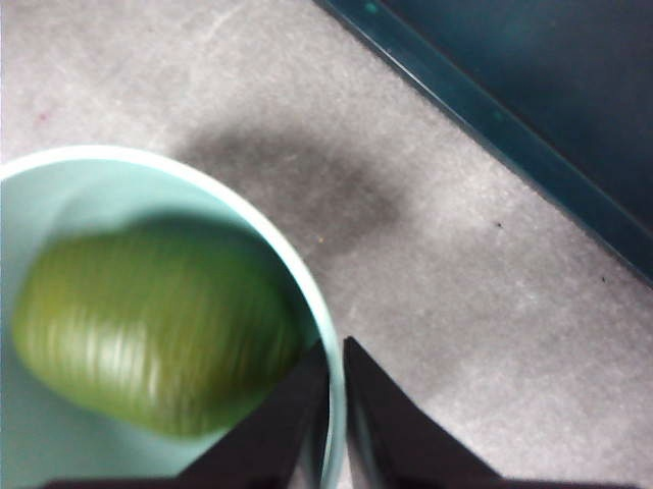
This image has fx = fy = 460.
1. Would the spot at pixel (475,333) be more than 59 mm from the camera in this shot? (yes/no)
Yes
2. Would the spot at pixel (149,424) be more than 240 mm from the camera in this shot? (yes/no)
No
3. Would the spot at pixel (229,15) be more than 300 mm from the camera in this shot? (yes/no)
No
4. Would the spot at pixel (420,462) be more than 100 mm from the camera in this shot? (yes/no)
No
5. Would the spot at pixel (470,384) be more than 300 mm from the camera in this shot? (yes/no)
No
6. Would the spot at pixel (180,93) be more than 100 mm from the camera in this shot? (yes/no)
Yes
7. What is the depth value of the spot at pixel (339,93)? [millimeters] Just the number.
146
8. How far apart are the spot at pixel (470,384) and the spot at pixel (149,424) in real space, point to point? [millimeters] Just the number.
97
